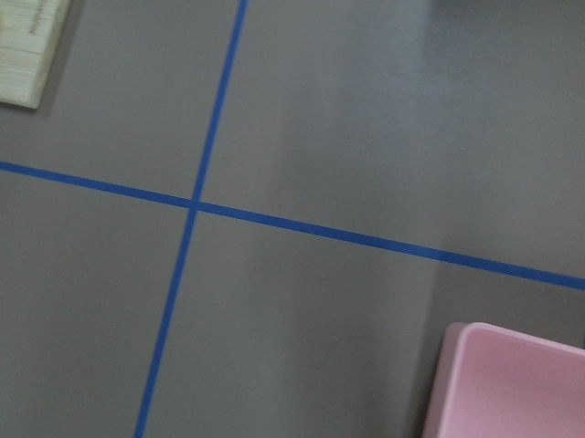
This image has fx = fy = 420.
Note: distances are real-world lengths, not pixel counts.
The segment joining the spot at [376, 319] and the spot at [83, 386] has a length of 32.5 centimetres.
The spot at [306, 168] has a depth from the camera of 44.8 centimetres.
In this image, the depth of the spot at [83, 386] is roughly 46.1 centimetres.
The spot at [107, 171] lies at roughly 48.8 centimetres from the camera.
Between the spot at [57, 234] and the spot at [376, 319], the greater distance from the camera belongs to the spot at [57, 234].
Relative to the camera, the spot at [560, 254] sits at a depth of 39.5 centimetres.
